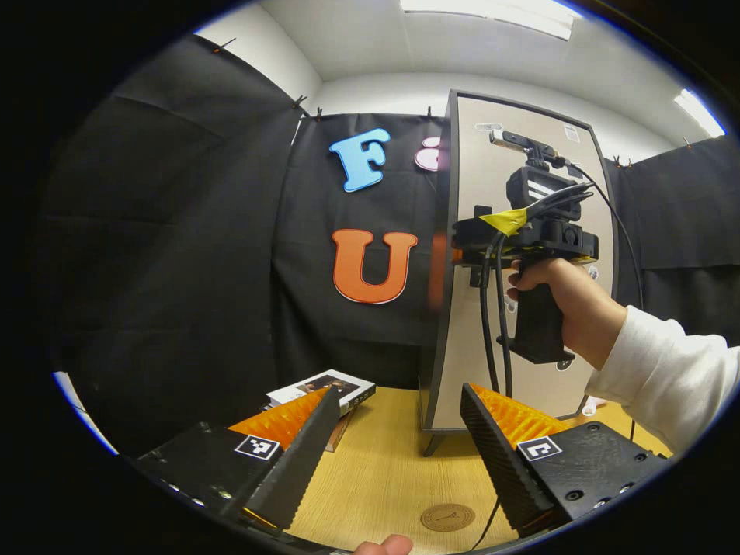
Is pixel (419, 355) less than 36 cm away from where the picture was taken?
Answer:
No.
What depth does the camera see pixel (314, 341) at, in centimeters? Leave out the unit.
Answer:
87.6
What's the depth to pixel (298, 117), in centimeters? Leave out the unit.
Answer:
93.7
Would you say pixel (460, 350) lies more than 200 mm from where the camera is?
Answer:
Yes.
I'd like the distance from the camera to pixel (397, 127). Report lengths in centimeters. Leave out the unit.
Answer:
97.6
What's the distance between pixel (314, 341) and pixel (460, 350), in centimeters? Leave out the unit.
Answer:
62.8
